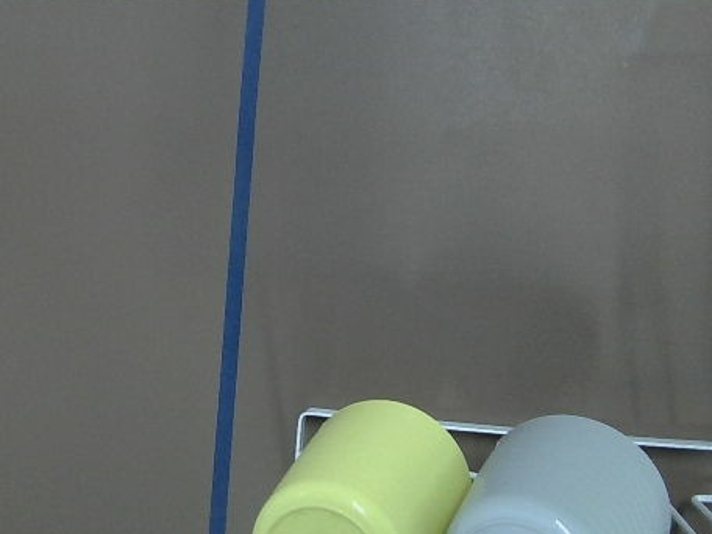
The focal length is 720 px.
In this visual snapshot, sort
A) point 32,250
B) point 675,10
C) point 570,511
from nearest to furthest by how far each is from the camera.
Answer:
point 570,511, point 675,10, point 32,250

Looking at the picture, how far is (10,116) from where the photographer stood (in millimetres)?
429

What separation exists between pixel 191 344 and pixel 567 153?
0.233 m

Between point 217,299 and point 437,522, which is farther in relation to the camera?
point 217,299

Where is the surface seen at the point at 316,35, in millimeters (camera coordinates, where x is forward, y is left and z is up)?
(409, 23, 130)

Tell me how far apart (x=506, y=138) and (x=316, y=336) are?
0.150m

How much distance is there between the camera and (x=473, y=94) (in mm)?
399

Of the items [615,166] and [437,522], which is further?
[615,166]

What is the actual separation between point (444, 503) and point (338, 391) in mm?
147

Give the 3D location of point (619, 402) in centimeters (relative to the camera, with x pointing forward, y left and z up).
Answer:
(38.6, -13.8, -7.1)

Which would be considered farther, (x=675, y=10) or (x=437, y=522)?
(x=675, y=10)

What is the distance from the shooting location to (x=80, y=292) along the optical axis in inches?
16.55

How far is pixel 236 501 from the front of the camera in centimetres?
40.6

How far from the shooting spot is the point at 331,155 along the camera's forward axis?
0.407 m

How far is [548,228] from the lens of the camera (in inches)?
15.47

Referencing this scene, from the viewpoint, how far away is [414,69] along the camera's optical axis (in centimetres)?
40.3

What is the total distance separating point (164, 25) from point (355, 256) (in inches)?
6.90

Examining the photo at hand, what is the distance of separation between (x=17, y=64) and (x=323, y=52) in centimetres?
18.7

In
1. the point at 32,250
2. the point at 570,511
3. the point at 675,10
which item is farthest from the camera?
the point at 32,250

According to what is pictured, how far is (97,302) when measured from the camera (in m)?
0.419

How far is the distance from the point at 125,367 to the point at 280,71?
19.4 centimetres

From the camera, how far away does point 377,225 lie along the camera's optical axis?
0.403 meters

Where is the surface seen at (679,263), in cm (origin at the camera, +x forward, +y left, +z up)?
(38.5, -16.8, 0.2)
